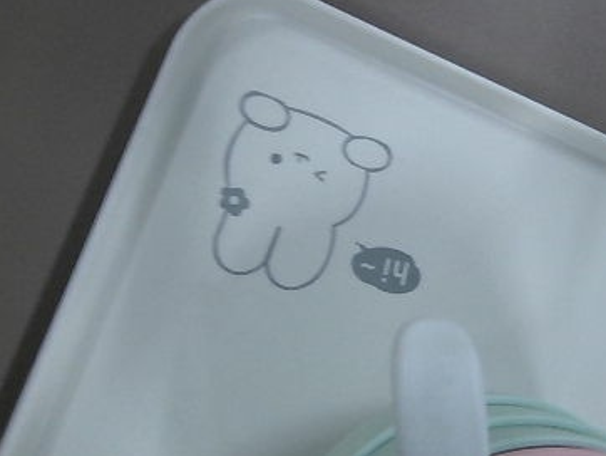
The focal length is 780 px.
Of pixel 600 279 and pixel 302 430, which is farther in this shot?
pixel 600 279

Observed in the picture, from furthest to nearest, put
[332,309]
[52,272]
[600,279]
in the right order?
[600,279] > [332,309] > [52,272]

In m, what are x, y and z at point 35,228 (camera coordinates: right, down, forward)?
(-0.086, 0.000, 0.264)

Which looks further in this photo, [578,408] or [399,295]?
[578,408]

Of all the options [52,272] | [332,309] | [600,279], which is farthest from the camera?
[600,279]

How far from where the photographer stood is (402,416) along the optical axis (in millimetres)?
147

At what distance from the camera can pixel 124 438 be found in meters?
0.276

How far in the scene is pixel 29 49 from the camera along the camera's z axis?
259 mm

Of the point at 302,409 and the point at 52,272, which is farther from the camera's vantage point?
the point at 302,409

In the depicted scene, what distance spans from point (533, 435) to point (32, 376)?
0.156 metres

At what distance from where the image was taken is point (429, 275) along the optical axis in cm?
29.7

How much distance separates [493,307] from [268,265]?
92 millimetres

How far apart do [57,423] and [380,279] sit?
0.119 meters

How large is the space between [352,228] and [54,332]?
105 mm

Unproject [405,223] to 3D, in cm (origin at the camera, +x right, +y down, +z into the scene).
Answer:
(3.9, -0.1, 29.3)

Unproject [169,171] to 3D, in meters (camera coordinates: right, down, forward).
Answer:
(-0.045, -0.019, 0.271)

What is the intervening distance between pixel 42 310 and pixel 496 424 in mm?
149

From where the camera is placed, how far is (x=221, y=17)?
0.264 metres

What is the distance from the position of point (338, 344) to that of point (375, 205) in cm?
5.3

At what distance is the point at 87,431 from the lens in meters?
0.273

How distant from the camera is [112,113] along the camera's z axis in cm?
26.6

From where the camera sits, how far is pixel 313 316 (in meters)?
0.288

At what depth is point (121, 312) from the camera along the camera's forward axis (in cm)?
27.2
